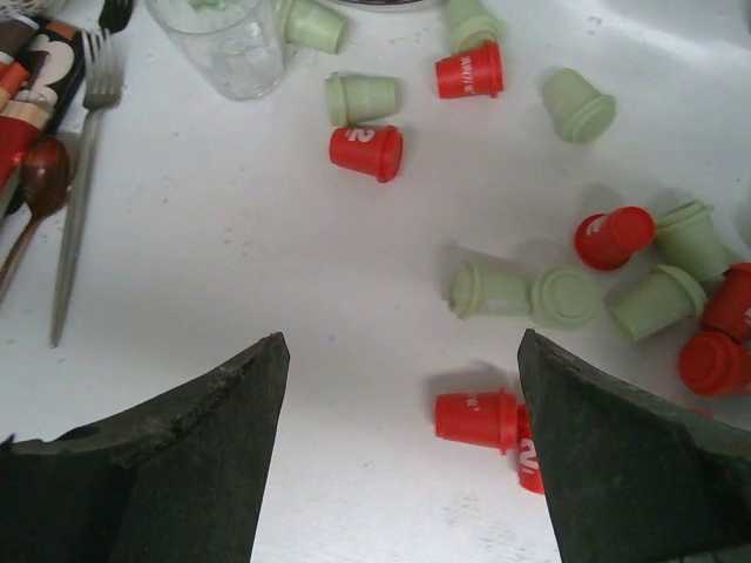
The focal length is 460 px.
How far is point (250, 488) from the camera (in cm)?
11.2
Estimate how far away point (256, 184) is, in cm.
31.3
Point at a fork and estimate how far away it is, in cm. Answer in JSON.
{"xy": [102, 63], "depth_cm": 33.5}
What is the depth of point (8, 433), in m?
0.28
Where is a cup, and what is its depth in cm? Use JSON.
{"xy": [582, 112], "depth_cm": 28.3}
